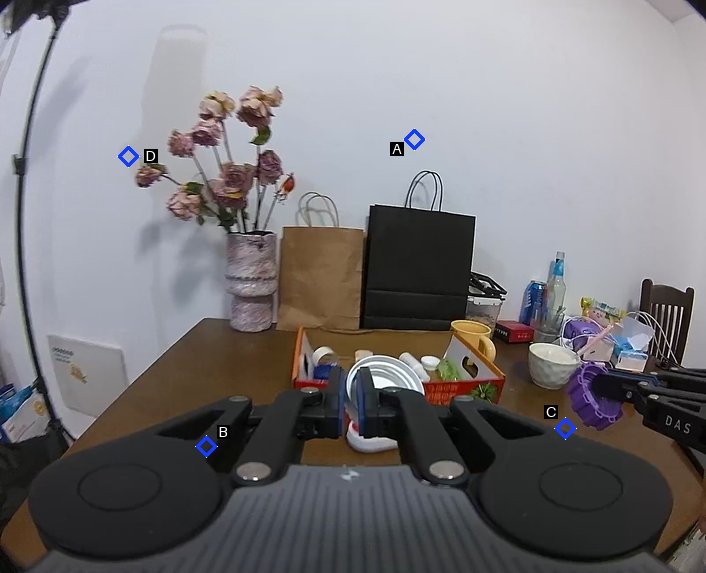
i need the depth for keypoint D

77.6 cm

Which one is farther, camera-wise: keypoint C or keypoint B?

keypoint C

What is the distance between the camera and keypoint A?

80.9 cm

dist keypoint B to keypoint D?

106.7 cm

